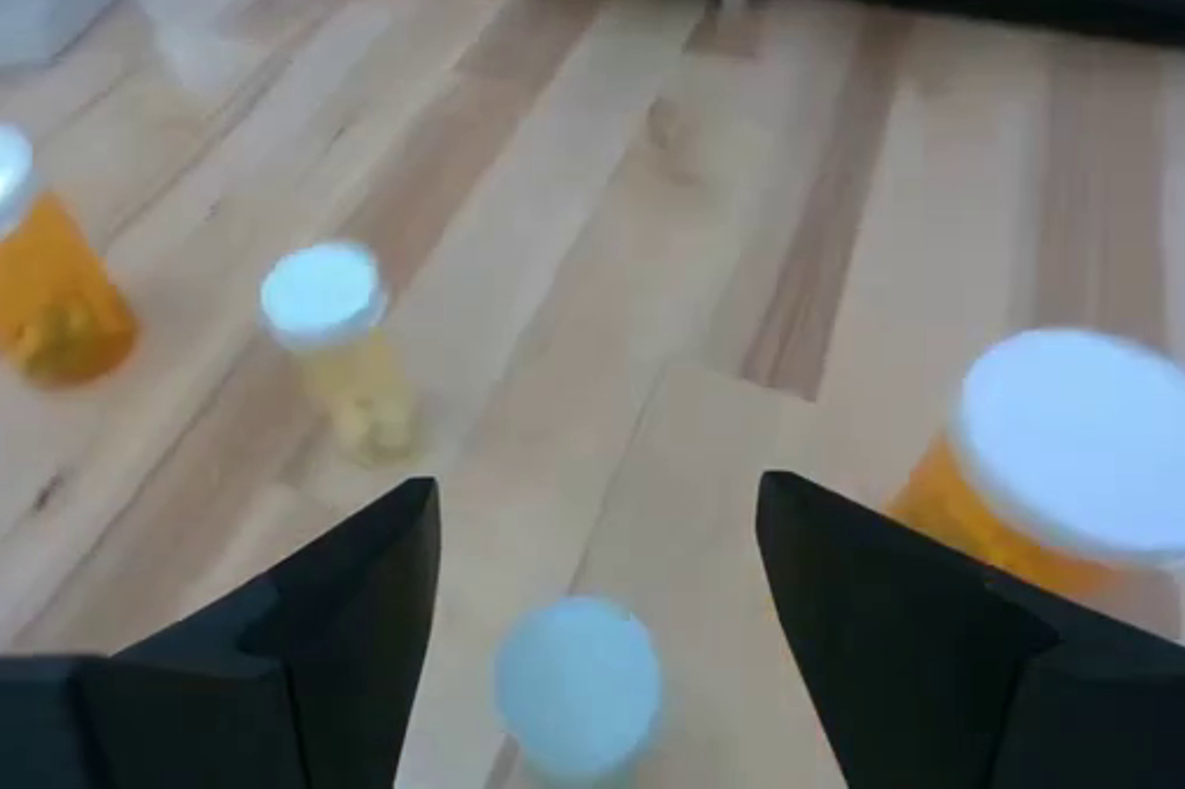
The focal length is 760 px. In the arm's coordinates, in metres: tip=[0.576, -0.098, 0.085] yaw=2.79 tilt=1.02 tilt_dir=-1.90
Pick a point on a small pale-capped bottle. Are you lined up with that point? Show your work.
Small pale-capped bottle: pixel (577, 689)
Going straight down, the gripper lands at: (580, 685)
Offset right in the picture ≈ -0.002 m
Offset up in the picture ≈ -0.018 m
Picture right, in the arm's axes = (cos(yaw), sin(yaw)) = (cos(2.79), sin(2.79)) = (-0.939, 0.344)
Picture up, in the arm's axes = (-sin(yaw), cos(yaw)) = (-0.344, -0.939)
Move = offset right × picture right + offset up × picture up = -0.002 × (-0.939, 0.344) + (-0.018) × (-0.344, -0.939) = (0.008, 0.016) m
Target = tip + move = (0.576, -0.098) + (0.008, 0.016) = (0.584, -0.082) m
Distance to move = √(0.008² + 0.016²) = 0.018 m
Lined up (within 0.02 m)? 0.018 < 0.02, so yes
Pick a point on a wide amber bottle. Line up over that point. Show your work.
Wide amber bottle: pixel (1083, 468)
Going straight down, the gripper lands at: (580, 685)
Offset right in the picture ≈ 0.085 m
Offset up in the picture ≈ 0.014 m
Picture right, in the arm's axes = (cos(yaw), sin(yaw)) = (cos(2.79), sin(2.79)) = (-0.939, 0.344)
Picture up, in the arm's axes = (-sin(yaw), cos(yaw)) = (-0.344, -0.939)
Move = offset right × picture right + offset up × picture up = 0.085 × (-0.939, 0.344) + 0.014 × (-0.344, -0.939) = (-0.085, 0.016) m
Target = tip + move = (0.576, -0.098) + (-0.085, 0.016) = (0.491, -0.082) m
Distance to move = √((-0.085)² + 0.016²) = 0.086 m
Already lined up (within 0.02 m)? 0.086 ≥ 0.02, so no
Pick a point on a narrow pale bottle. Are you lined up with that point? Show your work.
Narrow pale bottle: pixel (337, 353)
Going straight down, the gripper lands at: (580, 685)
Offset right in the picture ≈ -0.053 m
Offset up in the picture ≈ 0.057 m
Picture right, in the arm's axes = (cos(yaw), sin(yaw)) = (cos(2.79), sin(2.79)) = (-0.939, 0.344)
Picture up, in the arm's axes = (-sin(yaw), cos(yaw)) = (-0.344, -0.939)
Move = offset right × picture right + offset up × picture up = -0.053 × (-0.939, 0.344) + 0.057 × (-0.344, -0.939) = (0.030, -0.072) m
Target = tip + move = (0.576, -0.098) + (0.030, -0.072) = (0.606, -0.170) m
Distance to move = √(0.030² + (-0.072)²) = 0.078 m
Lined up (within 0.02 m)? 0.078 ≥ 0.02, so no
